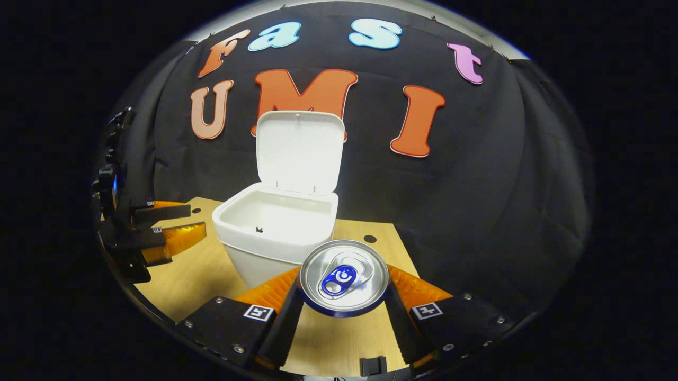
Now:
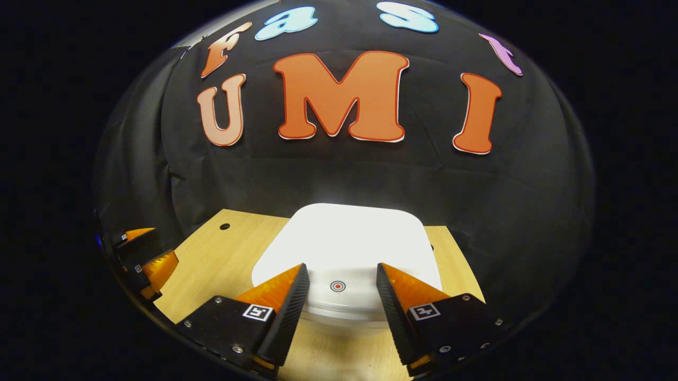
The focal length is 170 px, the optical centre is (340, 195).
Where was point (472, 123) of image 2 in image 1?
[409, 129]
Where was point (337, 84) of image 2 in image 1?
[298, 96]
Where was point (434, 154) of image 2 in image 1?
[373, 156]
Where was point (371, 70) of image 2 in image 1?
[325, 85]
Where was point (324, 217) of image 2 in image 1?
[268, 191]
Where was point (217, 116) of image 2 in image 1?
[204, 113]
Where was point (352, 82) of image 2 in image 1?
[310, 95]
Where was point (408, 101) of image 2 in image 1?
[353, 112]
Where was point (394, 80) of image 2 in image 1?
[342, 93]
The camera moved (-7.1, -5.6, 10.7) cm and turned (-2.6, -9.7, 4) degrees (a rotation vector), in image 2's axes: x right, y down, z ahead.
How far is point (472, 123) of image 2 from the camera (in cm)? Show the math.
In image 1: (409, 129)
Lens distortion: too large to triangulate
Depth by eye: about 32.5 cm
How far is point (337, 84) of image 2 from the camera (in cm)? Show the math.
In image 1: (298, 96)
Lens distortion: too large to triangulate
Depth by eye: about 33.6 cm
